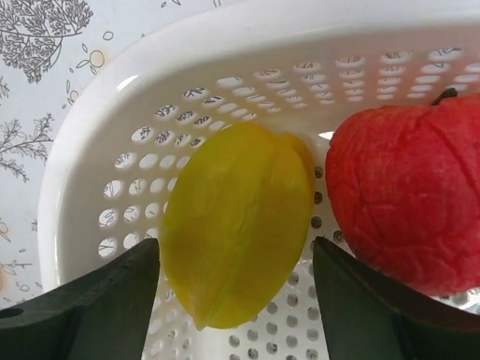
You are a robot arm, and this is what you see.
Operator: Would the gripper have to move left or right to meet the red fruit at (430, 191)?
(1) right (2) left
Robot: 1
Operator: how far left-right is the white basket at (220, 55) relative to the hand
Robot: left 0.3 cm
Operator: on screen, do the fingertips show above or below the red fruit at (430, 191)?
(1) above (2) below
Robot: 2
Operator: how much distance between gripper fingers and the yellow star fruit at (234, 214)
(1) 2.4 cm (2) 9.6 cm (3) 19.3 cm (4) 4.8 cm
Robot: 1
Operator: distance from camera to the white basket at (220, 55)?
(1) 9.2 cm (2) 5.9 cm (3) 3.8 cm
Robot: 1
